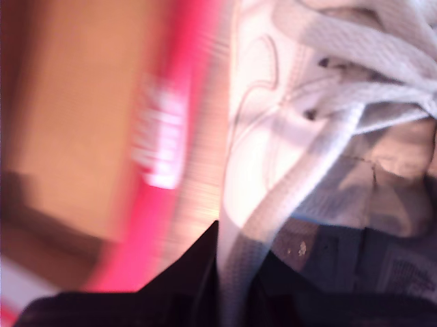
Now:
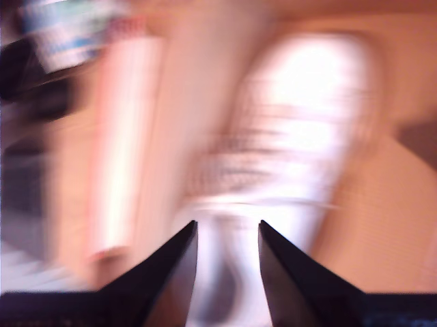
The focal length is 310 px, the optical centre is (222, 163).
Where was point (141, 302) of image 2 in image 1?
on the gripper
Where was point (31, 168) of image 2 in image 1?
out of view
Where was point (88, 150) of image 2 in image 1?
out of view
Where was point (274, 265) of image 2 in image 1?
on the gripper
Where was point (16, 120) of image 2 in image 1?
out of view
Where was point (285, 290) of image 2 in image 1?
on the gripper
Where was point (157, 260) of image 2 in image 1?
on the gripper
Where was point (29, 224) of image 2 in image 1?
out of view
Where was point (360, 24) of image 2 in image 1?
out of view
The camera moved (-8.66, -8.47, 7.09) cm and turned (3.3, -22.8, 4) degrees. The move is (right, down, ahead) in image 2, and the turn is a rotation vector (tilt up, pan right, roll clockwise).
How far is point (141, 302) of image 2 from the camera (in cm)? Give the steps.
In image 1: it moves with the camera, so can't triangulate
Estimated depth ~ 6.8 cm
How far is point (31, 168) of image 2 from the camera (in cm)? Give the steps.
In image 1: out of view, so can't triangulate
Estimated depth ~ 67.4 cm
